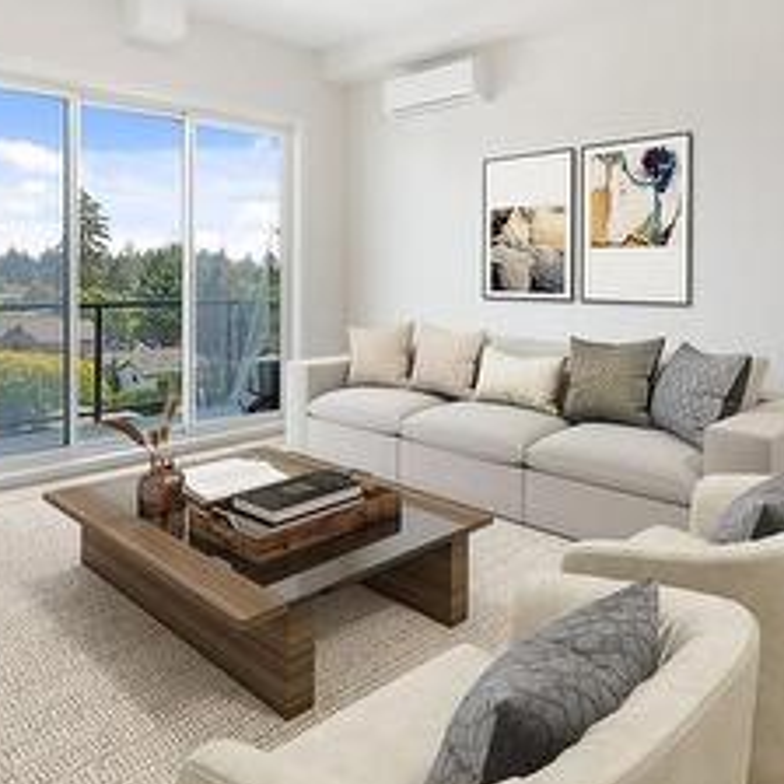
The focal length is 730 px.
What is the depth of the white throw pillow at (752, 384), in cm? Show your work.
Edge pixels: (763, 355), (748, 410)
True span ≈ 25.7 cm
Span in the image = sqrt((763 - 748)^2 + (410 - 355)^2) = 57 px
Distance from the camera = focal length * true span / span in the image = 730 * 25.7 / 57 = 329.1 cm
